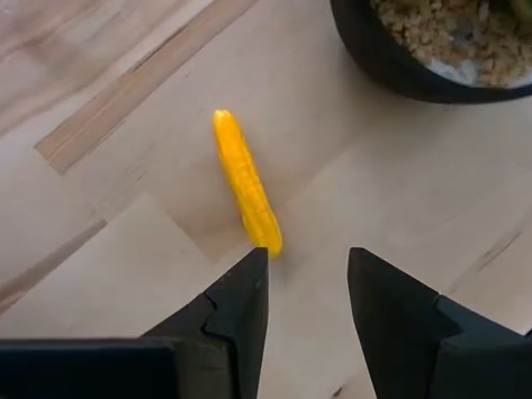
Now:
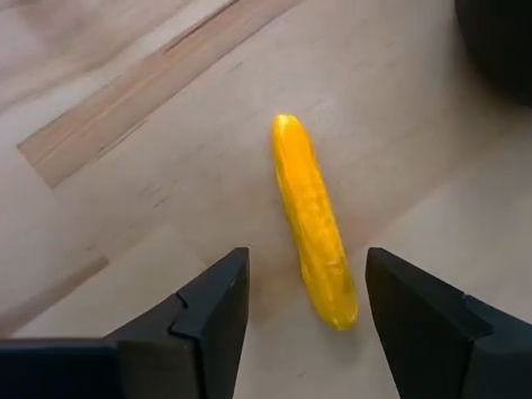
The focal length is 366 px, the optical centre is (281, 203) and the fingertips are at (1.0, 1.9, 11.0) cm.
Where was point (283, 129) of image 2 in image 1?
[220, 120]
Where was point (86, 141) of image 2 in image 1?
[82, 138]
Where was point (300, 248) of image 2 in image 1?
[238, 202]
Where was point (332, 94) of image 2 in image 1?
[254, 92]
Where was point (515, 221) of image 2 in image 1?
[399, 178]
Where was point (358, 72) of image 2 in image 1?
[271, 75]
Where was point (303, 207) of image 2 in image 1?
[236, 173]
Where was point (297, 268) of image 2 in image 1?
[240, 217]
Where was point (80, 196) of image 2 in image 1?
[82, 177]
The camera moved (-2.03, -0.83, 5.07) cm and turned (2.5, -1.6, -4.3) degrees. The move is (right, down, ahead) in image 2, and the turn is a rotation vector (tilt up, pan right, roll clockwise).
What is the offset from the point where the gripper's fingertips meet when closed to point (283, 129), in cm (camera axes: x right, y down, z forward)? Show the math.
In image 1: (220, 120)
Lens distortion: small
With the camera's turn undone = (220, 120) rotated by (-2.5, 1.6, 4.3) degrees = (237, 133)
Parallax in x = 237 - 283 = -46 px
Pixels from centre = 237 - 281 = -44 px
Depth = (focal length * move right - pixels from centre * move ahead) / parallax = (366 * (-2.03) - (-44) * 5.07) / (-46) = (-742.98 - (-223.08)) / (-46) = -519.9 / (-46) = 11.3 cm
Right of the camera = (x - centre x) * depth / focal length = (283 - 281) * 11.3 / 366 = 0.1 cm
Down from the camera = (y - centre y) * depth / focal length = (129 - 203) * 11.3 / 366 = -2.3 cm
From the fingertips = (right, down, depth) - fingertips = (0.1, -2.3, 11.3) - (1.0, 1.9, 11.0) = (-0.9, -4.2, 0.3) cm
Between the fingers? no
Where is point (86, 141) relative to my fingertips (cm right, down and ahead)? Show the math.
In image 1: (82, 138)
Lens distortion: small
With the camera's turn undone = (82, 138) rotated by (-2.5, 1.6, 4.3) degrees = (101, 141)
Parallax in x = 101 - 86 = 15 px
Pixels from centre = 101 - 281 = -180 px
Depth = (focal length * move right - pixels from centre * move ahead) / parallax = (366 * (-2.03) - (-180) * 5.07) / 15 = (-742.98 - (-912.6)) / 15 = 169.62 / 15 = 11.3 cm
Right of the camera = (x - centre x) * depth / focal length = (86 - 281) * 11.3 / 366 = -6.0 cm
Down from the camera = (y - centre y) * depth / focal length = (141 - 203) * 11.3 / 366 = -1.9 cm
From the fingertips = (right, down, depth) - fingertips = (-6.0, -1.9, 11.3) - (1.0, 1.9, 11.0) = (-7.0, -3.8, 0.3) cm
Between the fingers? no
